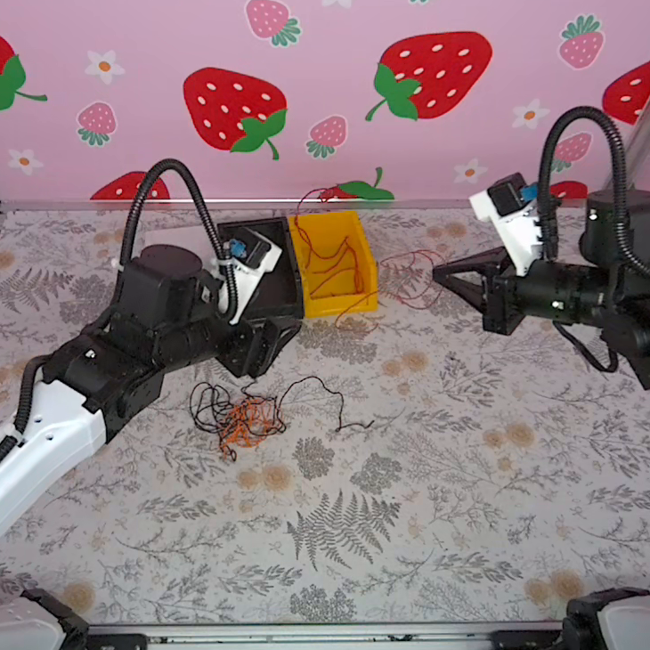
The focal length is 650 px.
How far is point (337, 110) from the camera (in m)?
1.119
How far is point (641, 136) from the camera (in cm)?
113.2
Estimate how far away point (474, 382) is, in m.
0.997
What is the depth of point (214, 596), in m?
0.808
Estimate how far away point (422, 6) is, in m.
0.976
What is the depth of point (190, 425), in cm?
94.9
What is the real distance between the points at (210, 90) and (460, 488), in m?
0.727
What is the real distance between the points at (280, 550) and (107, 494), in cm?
24.8
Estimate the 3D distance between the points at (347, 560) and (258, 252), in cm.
45.3
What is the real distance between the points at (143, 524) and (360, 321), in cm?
45.5
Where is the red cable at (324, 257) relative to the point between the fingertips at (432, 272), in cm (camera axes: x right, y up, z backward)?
-7.9, 2.2, -43.0
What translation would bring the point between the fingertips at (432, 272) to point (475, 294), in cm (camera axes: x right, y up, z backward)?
3.8, -2.3, 2.8
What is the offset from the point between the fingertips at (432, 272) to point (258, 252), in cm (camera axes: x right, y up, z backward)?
-19.0, 2.0, 7.6
